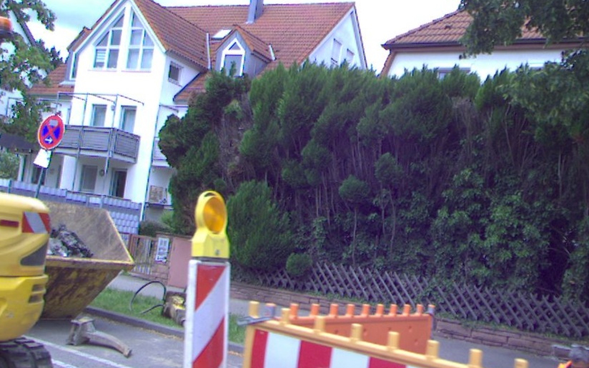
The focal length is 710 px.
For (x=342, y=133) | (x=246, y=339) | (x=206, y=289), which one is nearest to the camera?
(x=206, y=289)

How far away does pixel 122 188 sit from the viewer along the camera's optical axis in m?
36.6

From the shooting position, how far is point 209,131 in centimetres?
1506

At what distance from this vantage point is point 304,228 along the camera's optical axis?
14.1 meters

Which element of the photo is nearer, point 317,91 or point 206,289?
point 206,289

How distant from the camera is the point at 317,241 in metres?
14.1

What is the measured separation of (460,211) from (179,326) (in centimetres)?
539

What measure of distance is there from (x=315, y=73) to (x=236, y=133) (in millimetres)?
2123

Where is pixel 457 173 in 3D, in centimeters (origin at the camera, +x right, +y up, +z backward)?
(291, 18, -1242)

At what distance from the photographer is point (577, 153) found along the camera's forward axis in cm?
1074

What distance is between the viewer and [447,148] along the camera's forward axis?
43.4 feet

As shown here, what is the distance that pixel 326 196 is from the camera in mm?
13480

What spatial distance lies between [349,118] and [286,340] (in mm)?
4555

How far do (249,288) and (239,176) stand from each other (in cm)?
220

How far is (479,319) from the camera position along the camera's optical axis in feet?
38.1

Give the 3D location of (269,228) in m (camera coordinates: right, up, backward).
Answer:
(-0.46, -0.83, -13.77)

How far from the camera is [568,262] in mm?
11332

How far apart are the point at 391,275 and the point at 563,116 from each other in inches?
222

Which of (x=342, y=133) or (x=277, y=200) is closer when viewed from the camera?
(x=342, y=133)

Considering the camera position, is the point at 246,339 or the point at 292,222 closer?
the point at 246,339

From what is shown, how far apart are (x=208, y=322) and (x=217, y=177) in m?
11.2

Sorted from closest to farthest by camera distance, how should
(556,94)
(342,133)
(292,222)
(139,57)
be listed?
(556,94) < (342,133) < (292,222) < (139,57)

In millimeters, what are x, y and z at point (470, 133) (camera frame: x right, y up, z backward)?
(3067, 837, -12092)
